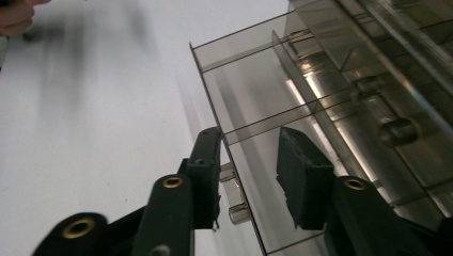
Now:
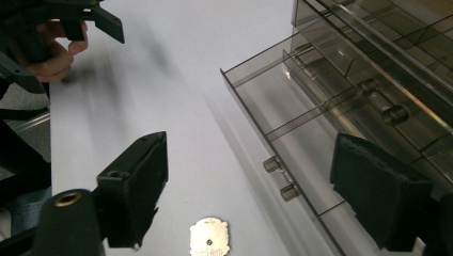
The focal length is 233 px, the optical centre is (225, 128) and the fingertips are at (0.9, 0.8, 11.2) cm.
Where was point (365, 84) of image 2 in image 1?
[364, 83]
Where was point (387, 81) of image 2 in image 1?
[395, 82]
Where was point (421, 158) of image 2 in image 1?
[424, 196]
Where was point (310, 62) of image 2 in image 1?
[307, 55]
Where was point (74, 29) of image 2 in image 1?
out of view
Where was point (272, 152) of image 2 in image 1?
[229, 157]
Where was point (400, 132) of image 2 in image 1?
[400, 157]
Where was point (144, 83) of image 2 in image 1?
[115, 53]
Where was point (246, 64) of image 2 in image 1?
[223, 41]
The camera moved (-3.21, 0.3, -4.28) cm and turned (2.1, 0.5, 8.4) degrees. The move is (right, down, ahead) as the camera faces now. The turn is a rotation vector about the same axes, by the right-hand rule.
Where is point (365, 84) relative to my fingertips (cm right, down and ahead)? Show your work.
Same point in image 1: (364, 83)
Lens distortion: small
With the camera's turn undone = (364, 83) rotated by (-2.1, -0.5, -8.4) degrees = (353, 73)
Disparity in x = 353 - 365 = -12 px
Pixels from centre = 353 - 225 = 128 px
Depth = (focal length * move right - pixels from centre * move ahead) / disparity = (233 * (-3.21) - 128 * (-4.28)) / (-12) = (-747.93 - (-547.84)) / (-12) = -200.09 / (-12) = 16.7 cm
Right of the camera ~ 10.2 cm
Down from the camera ~ -3.2 cm
Offset = (right, down, depth) - fingertips = (10.2, -3.2, 16.7) - (0.9, 0.8, 11.2) = (9.3, -4.0, 5.5) cm
Between the fingers? no
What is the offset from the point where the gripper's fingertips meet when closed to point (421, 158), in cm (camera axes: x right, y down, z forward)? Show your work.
Same point in image 1: (424, 196)
Lens distortion: small
With the camera's turn undone = (424, 196) rotated by (-2.1, -0.5, -8.4) degrees = (431, 175)
Disparity in y = 175 - 158 = 17 px
Pixels from centre = 175 - 128 = 47 px
Depth = (focal length * move down - pixels from centre * move ahead) / disparity = (233 * 0.3 - 47 * (-4.28)) / 17 = (69.9 - (-201.16)) / 17 = 271.06 / 17 = 15.9 cm
Right of the camera ~ 13.6 cm
Down from the camera ~ 2.1 cm
Offset = (right, down, depth) - fingertips = (13.6, 2.1, 15.9) - (0.9, 0.8, 11.2) = (12.7, 1.3, 4.7) cm
Between the fingers? no
